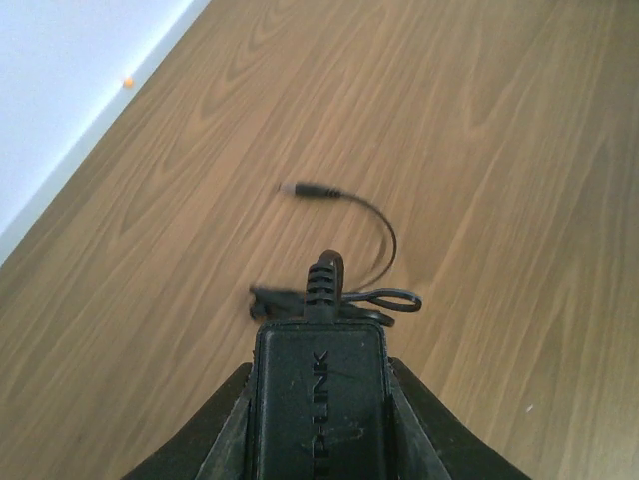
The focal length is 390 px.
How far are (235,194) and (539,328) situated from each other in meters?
0.176

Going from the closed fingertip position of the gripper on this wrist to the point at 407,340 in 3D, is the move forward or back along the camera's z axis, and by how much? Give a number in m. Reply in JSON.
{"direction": "forward", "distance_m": 0.094}

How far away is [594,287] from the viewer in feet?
0.622

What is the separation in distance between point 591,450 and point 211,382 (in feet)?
0.559

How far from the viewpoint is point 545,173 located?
217mm

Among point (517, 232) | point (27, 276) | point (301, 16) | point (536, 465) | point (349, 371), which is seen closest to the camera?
point (349, 371)

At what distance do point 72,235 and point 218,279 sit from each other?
3.92 inches

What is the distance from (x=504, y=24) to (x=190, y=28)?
0.757ft

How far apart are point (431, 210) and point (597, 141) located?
0.347 feet

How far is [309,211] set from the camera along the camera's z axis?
22.4cm

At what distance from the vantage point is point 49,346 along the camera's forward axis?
0.679 ft

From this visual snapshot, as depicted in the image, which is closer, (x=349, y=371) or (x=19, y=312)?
(x=349, y=371)

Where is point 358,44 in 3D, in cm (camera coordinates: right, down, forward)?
(2.9, -14.0, 27.4)

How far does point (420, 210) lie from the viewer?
0.217 m

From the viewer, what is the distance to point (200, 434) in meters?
0.060

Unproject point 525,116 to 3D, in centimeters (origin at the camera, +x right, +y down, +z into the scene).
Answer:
(12.5, -7.7, 23.5)

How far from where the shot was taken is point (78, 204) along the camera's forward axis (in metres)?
0.243

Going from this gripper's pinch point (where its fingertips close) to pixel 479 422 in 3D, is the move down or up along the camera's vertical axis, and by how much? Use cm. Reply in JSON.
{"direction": "down", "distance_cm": 4.4}

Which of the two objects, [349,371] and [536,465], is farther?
[536,465]

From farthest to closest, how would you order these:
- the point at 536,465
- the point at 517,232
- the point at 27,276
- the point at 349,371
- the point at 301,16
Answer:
the point at 301,16
the point at 27,276
the point at 517,232
the point at 536,465
the point at 349,371

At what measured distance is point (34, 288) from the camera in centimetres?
22.2

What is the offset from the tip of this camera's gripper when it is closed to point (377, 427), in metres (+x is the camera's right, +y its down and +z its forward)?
(0.010, -0.001, -0.025)

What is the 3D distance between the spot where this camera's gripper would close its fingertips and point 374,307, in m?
0.106

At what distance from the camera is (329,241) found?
0.215 m

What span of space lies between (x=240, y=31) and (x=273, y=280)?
201mm

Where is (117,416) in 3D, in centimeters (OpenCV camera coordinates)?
(-9.8, 8.4, 18.8)

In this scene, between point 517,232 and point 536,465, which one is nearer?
point 536,465
